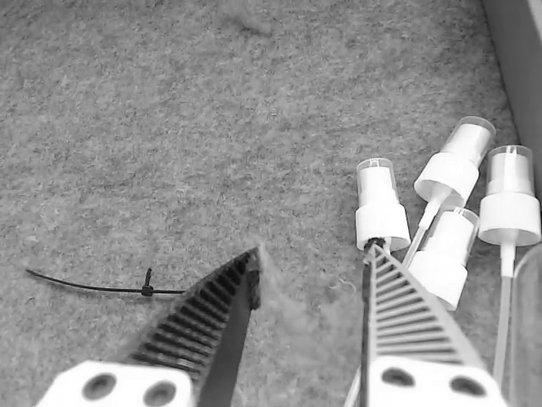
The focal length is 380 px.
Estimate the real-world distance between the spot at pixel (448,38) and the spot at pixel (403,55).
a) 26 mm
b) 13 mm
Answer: a) 26 mm
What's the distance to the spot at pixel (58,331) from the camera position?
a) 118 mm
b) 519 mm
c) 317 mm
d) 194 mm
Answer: d) 194 mm
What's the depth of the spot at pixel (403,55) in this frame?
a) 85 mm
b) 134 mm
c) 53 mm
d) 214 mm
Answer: d) 214 mm
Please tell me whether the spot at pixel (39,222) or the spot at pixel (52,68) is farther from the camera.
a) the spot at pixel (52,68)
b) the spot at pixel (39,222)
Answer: a) the spot at pixel (52,68)
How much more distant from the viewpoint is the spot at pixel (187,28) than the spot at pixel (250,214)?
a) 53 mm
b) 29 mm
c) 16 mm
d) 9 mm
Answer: a) 53 mm
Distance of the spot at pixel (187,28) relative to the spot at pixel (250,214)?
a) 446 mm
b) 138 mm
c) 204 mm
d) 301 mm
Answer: b) 138 mm
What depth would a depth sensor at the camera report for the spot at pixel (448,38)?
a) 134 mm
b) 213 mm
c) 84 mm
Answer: b) 213 mm
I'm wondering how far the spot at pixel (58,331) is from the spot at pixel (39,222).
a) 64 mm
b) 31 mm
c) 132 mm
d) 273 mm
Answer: a) 64 mm
